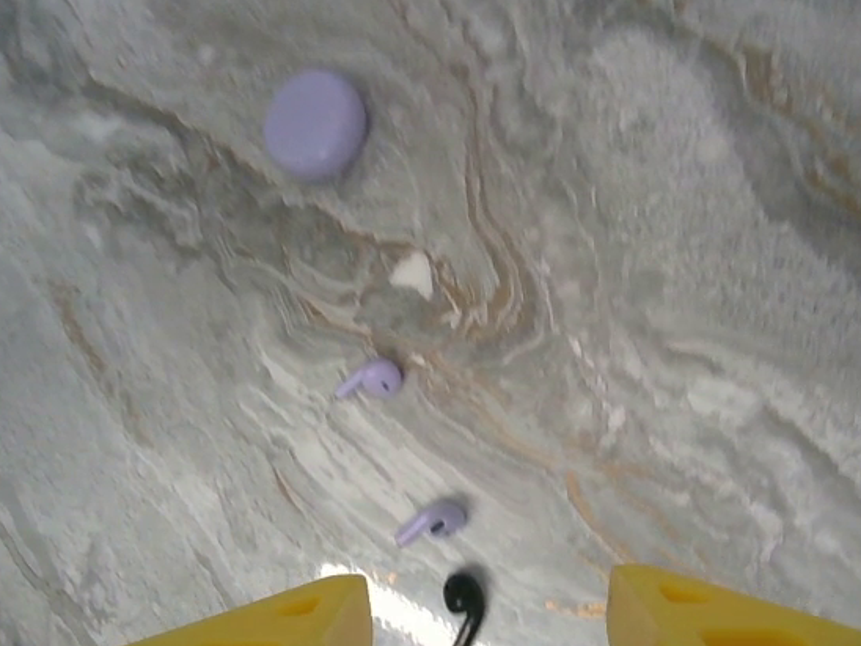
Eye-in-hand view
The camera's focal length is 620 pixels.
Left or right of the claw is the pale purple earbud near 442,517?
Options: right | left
left
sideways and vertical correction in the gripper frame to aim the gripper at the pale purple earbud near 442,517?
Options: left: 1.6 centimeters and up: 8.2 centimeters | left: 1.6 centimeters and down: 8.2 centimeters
left: 1.6 centimeters and down: 8.2 centimeters
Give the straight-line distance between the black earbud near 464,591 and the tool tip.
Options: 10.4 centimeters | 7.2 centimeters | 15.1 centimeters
15.1 centimeters
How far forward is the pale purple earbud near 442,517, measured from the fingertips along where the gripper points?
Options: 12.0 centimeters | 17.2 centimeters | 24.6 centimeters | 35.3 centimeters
12.0 centimeters
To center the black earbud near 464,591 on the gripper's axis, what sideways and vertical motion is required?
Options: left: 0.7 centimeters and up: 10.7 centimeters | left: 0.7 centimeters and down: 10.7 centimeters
left: 0.7 centimeters and down: 10.7 centimeters
